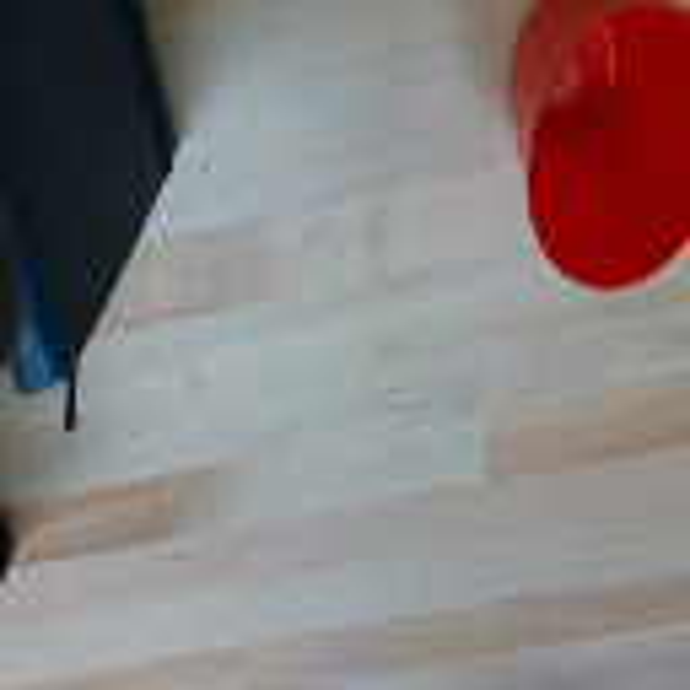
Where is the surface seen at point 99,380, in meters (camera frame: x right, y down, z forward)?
(-0.139, 0.016, 0.378)

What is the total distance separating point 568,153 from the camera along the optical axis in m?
0.33

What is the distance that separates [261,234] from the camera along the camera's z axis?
0.35 metres

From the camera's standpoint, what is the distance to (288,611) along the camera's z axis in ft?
1.46

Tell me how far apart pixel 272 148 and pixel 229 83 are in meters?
0.03

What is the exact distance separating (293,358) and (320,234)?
0.06 m

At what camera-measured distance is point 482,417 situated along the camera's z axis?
39.1cm

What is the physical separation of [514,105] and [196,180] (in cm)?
15.6

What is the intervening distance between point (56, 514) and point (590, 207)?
0.33 m

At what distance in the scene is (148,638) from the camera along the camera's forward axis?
453 millimetres

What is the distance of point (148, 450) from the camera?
1.299ft

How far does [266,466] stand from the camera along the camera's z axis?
401 mm

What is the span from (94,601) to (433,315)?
0.26 metres

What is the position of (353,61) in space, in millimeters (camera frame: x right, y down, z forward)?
(3, -100, 316)

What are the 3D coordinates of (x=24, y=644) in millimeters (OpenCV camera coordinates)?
(-217, 152, 454)

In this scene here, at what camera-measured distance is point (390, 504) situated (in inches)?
16.29

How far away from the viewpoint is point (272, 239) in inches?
13.70

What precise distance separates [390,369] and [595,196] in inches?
5.13
